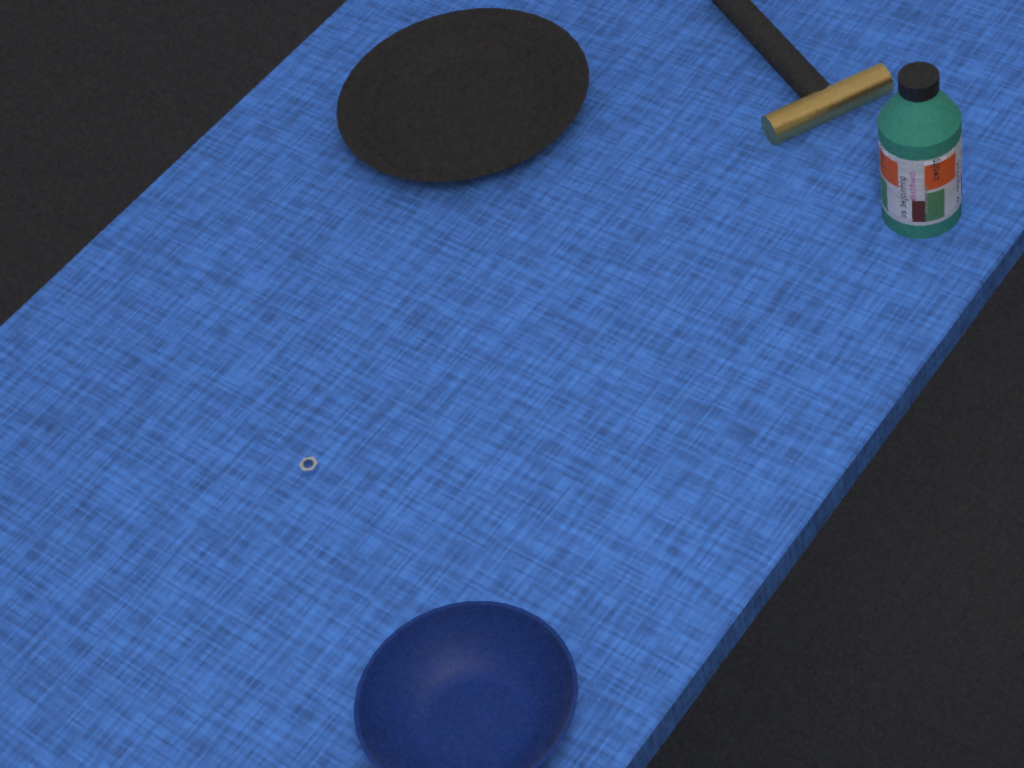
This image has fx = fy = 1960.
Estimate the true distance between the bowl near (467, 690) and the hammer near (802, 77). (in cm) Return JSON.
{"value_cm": 62}
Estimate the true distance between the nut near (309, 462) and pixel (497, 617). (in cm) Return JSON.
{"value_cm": 23}
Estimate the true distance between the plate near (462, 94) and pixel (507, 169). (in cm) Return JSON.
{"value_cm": 11}
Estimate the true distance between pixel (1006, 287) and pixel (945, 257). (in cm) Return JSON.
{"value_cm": 121}
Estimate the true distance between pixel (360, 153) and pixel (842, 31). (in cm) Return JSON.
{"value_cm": 43}
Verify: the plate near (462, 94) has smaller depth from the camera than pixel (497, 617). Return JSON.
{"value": false}
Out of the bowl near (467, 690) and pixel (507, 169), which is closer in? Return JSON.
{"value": "bowl near (467, 690)"}
